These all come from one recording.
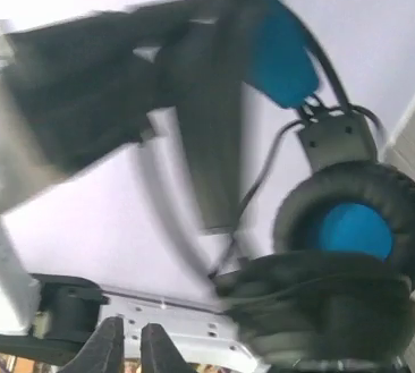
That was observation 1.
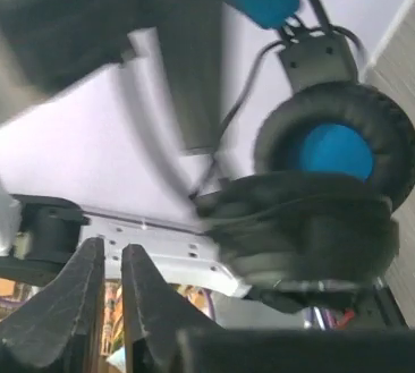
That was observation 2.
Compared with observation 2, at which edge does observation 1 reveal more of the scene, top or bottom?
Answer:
top
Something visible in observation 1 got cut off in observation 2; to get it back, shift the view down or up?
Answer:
up
